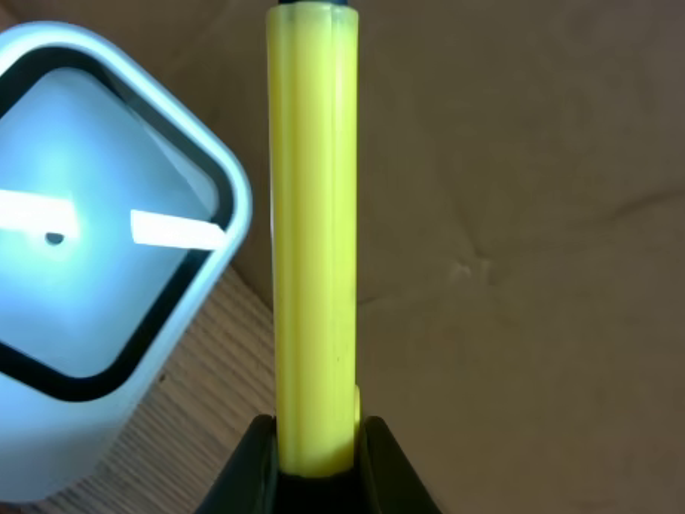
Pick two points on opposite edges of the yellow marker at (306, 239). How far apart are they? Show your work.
Actual size ~ 1.2 cm
Edges: (274, 239), (355, 239)
Size in pixels = 355 - 274 = 81 px
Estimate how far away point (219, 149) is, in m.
0.16
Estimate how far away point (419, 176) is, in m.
0.19
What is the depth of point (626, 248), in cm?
17.6
